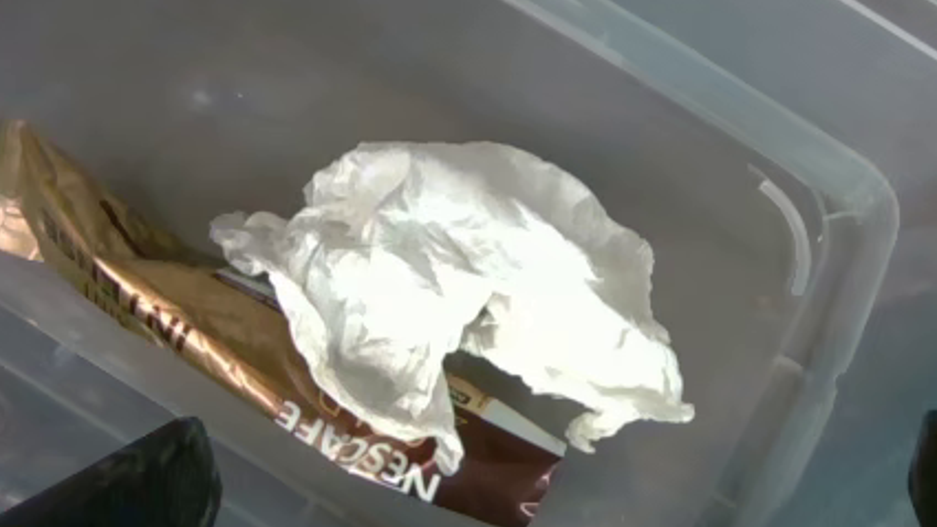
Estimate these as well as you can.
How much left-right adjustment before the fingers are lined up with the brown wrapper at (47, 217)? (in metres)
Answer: 0.137 metres to the left, approximately.
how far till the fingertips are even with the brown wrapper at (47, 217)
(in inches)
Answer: It's 3.7 inches.
